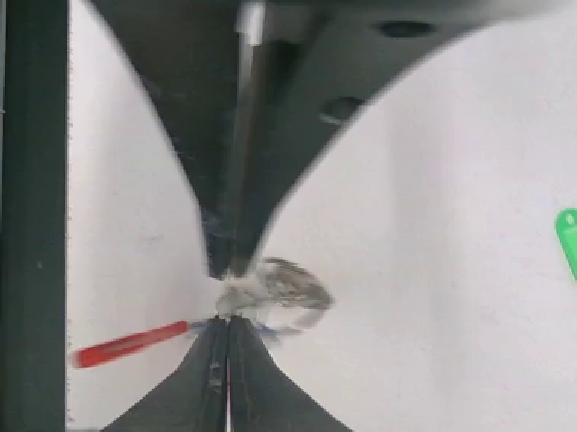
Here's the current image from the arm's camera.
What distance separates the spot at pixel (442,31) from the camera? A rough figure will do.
90 mm.
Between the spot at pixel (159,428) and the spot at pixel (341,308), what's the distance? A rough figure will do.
My estimate is 245 mm.
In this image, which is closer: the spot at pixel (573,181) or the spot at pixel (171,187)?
The spot at pixel (171,187).
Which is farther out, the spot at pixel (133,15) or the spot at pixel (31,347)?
The spot at pixel (31,347), by depth.
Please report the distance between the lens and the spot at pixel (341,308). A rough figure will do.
Around 319 mm.
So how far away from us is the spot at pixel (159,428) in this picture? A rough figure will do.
It's 79 mm away.
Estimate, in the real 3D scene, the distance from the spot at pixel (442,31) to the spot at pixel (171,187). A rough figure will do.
My estimate is 238 mm.
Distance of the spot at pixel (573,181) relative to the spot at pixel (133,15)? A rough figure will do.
341 mm
